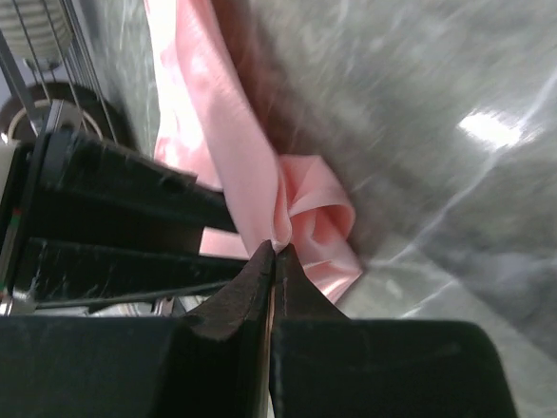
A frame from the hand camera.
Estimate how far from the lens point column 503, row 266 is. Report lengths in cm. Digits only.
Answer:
11.5
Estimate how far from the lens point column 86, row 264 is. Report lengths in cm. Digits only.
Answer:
13.5
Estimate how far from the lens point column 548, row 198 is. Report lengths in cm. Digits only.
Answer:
9.7
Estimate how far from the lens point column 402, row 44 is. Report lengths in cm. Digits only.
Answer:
11.9
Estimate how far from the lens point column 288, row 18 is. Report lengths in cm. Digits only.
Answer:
16.2
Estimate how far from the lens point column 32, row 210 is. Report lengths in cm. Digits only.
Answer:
13.1
